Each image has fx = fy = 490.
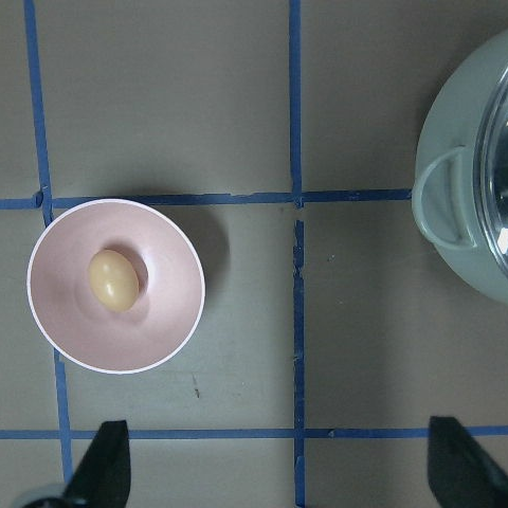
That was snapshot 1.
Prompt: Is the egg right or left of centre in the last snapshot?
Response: left

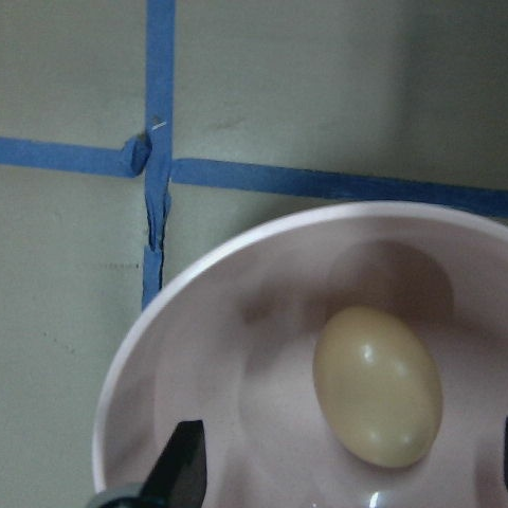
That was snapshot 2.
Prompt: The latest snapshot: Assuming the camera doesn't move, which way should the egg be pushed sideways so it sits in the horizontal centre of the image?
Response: left

